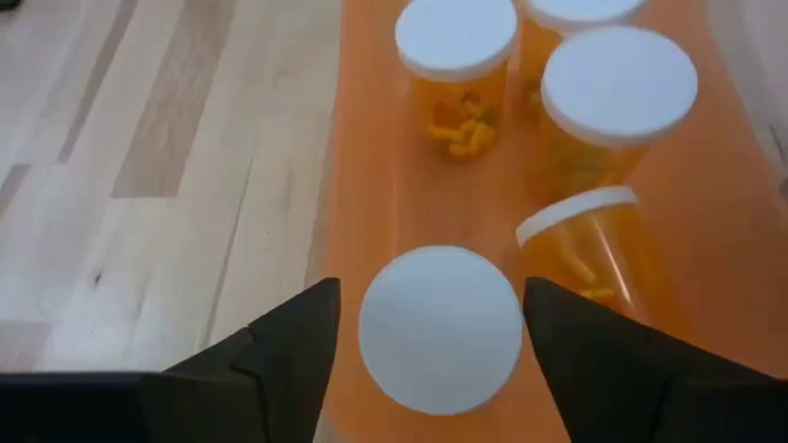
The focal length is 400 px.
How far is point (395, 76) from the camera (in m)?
0.237
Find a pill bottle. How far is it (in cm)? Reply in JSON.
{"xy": [619, 81], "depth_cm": 12.7}
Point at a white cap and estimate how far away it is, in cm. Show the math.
Pixel: (441, 315)
Opposite edges: (441, 246), (441, 414)
Size in the image = 414 - 246 = 168 px
True size ≈ 3.9 cm
Depth = focal length × true size / size in the image = 400 × 3.9 / 168 = 9.3 cm
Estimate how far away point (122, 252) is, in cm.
22.3
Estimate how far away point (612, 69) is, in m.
0.129
